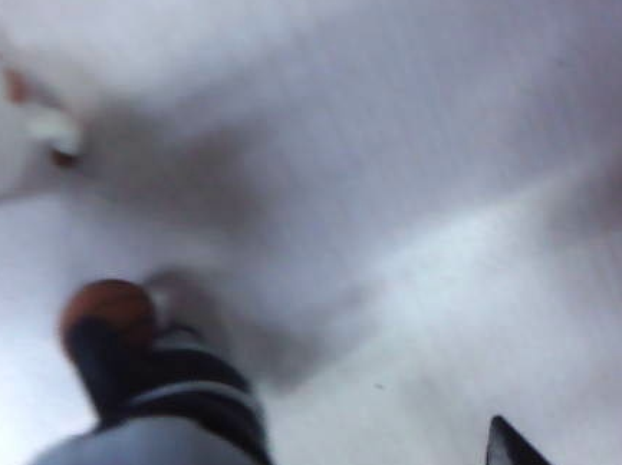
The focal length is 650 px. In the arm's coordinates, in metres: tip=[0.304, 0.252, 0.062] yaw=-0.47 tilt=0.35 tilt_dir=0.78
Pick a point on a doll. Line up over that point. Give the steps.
Doll: pixel (168, 437)
Going straight down, the gripper lands at: (237, 428)
Offset right in the image ≈ -0.008 m
Offset up in the image ≈ 0.011 m
Image right, in the arm's axes = (cos(yaw), sin(yaw)) = (cos(-0.47), sin(-0.47)) = (0.892, -0.453)
Image up, in the arm's axes = (-sin(yaw), cos(yaw)) = (0.453, 0.892)
Move = offset right · image right + offset up · image up = -0.008 · (0.892, -0.453) + 0.011 · (0.453, 0.892) = (-0.002, 0.013) m
Target = tip + move = (0.304, 0.252) + (-0.002, 0.013) = (0.302, 0.265) m
Distance to move = √((-0.002)² + 0.013²) = 0.013 m
Lined up already (within 0.02 m)? 0.013 < 0.02, so yes
